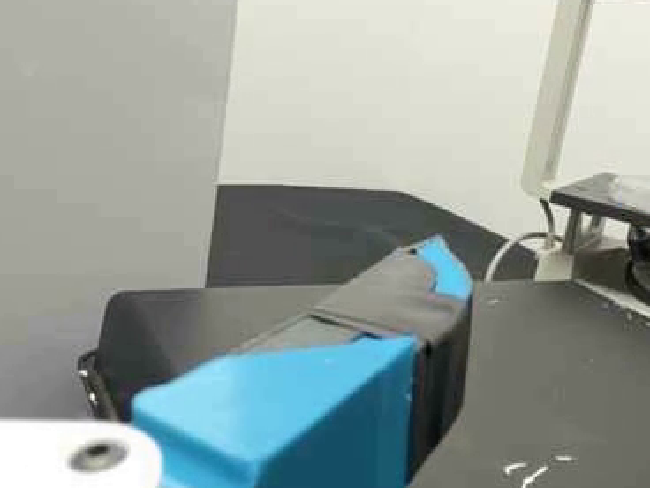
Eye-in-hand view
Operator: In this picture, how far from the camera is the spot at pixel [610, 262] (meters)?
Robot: 0.73 m
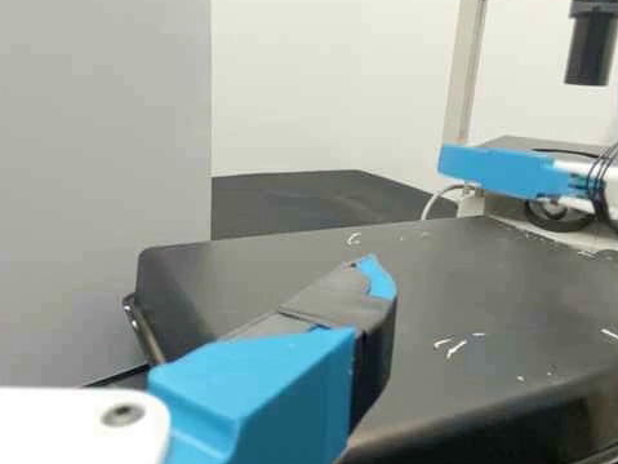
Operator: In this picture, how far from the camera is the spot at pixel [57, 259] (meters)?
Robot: 0.45 m
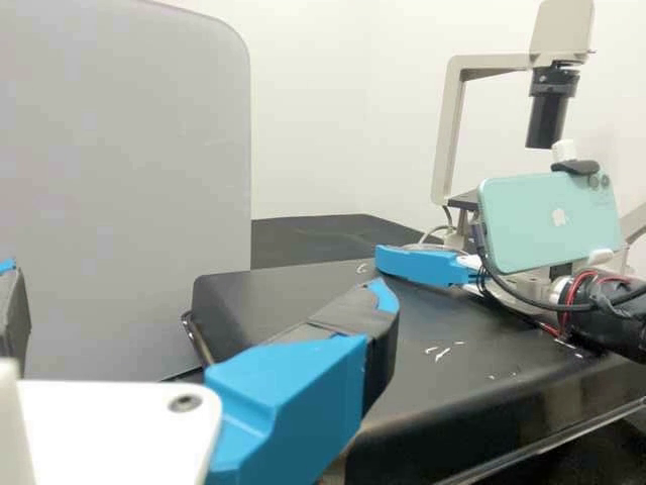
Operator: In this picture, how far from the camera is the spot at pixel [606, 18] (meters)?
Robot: 0.90 m
